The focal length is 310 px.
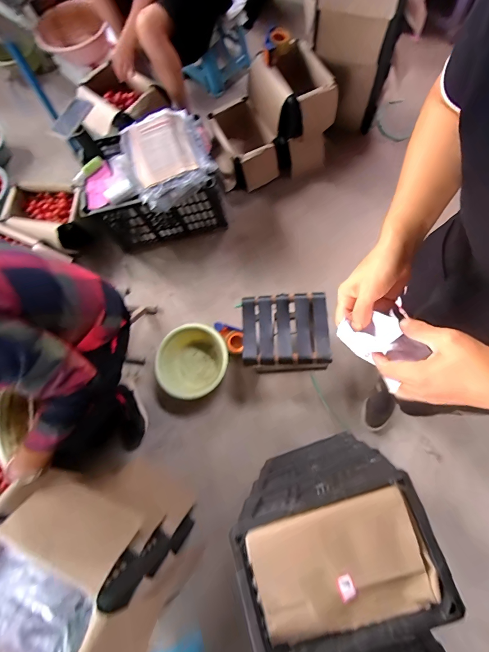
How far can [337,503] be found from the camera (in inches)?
20.46

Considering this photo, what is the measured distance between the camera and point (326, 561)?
0.50 m

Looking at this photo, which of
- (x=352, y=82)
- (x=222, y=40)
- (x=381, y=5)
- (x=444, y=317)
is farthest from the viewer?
(x=222, y=40)

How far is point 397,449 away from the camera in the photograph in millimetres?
1067

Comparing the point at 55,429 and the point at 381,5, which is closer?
the point at 55,429

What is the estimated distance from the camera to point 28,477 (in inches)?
29.53

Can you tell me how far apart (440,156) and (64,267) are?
83.0 centimetres

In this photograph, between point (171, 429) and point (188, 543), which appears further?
point (171, 429)

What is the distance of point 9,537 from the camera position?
0.70 m

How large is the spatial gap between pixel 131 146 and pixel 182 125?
0.20 m

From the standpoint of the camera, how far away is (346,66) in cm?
111.7

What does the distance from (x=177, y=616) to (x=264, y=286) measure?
119.3cm

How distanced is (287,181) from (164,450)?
126.5cm

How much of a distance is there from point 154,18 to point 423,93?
3.884ft

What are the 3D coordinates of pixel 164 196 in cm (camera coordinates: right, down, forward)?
(-27.1, -45.4, 108.3)

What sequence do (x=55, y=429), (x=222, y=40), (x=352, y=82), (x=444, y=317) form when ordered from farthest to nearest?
1. (x=222, y=40)
2. (x=352, y=82)
3. (x=55, y=429)
4. (x=444, y=317)

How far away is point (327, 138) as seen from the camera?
4.312 feet

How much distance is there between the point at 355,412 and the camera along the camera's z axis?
1.11 meters

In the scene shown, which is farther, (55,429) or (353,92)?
(353,92)

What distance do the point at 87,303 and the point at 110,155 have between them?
0.74 meters

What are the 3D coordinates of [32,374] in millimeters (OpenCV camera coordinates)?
(-413, 91, 668)

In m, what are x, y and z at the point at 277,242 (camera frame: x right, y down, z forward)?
(0.148, -0.369, 1.332)

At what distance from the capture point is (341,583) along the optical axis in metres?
0.49
